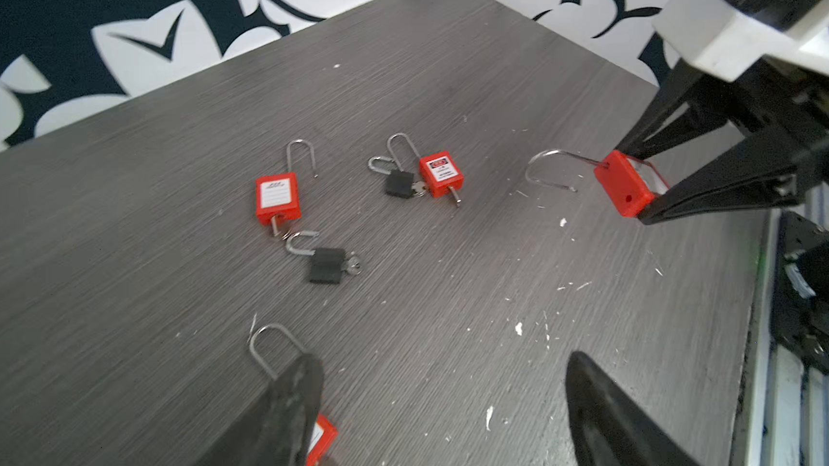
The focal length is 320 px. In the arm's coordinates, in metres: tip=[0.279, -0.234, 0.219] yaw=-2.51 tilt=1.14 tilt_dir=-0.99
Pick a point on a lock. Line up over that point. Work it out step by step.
Lock: at (332, 262)
Spot straight below the gripper: (407, 432)
Gap right in the picture ≈ -0.079 m
Gap up in the picture ≈ 0.125 m
Picture right, in the arm's axes = (cos(yaw), sin(yaw)) = (cos(-2.51), sin(-2.51)) = (-0.807, -0.590)
Picture up, in the arm's axes = (-sin(yaw), cos(yaw)) = (0.590, -0.807)
Move = gap right × picture right + gap up × picture up = -0.079 × (-0.807, -0.590) + 0.125 × (0.590, -0.807) = (0.138, -0.054) m
Goal = tip + move = (0.279, -0.234) + (0.138, -0.054) = (0.417, -0.288) m
Distance to move = √(0.138² + (-0.054)²) = 0.148 m
Lined up before moving (within 0.02 m)? 0.148 ≥ 0.02, so no
